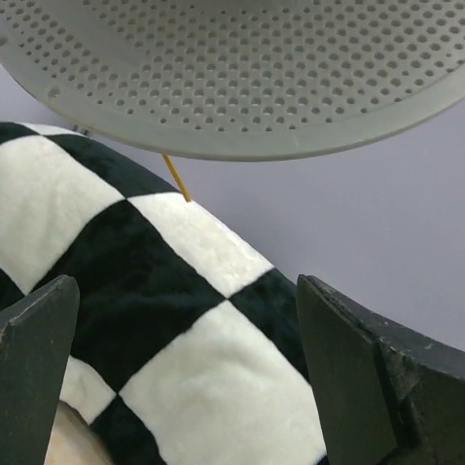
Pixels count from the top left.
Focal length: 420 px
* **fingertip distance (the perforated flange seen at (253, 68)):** 7.5 centimeters
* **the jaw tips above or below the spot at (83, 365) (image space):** above
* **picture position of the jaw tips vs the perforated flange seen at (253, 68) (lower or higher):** lower
